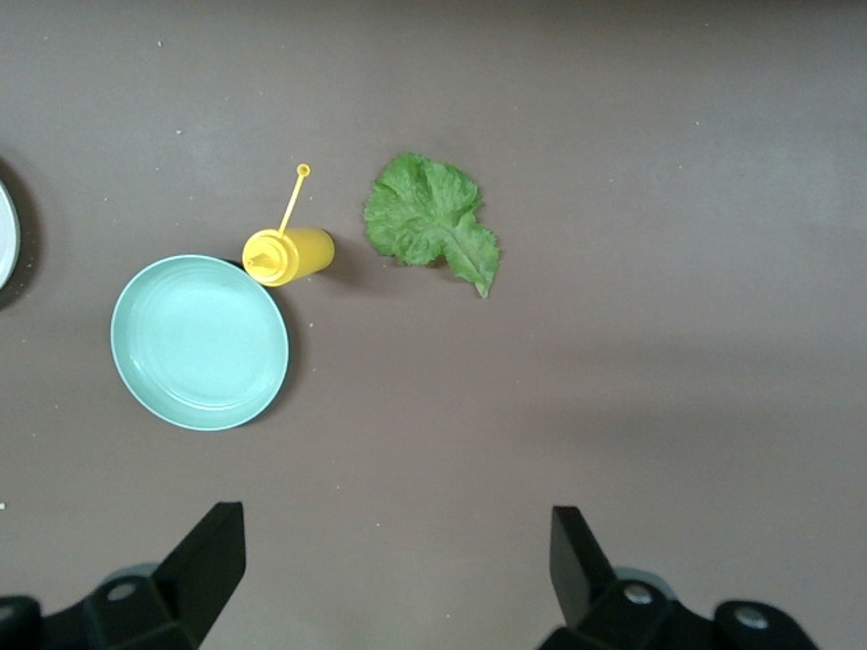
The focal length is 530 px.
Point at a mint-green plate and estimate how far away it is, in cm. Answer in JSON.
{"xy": [199, 341], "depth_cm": 59.2}
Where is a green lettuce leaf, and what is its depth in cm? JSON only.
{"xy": [420, 210], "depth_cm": 55.3}
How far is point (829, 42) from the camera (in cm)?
51.9
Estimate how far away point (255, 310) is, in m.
0.58
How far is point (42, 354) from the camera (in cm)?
61.0
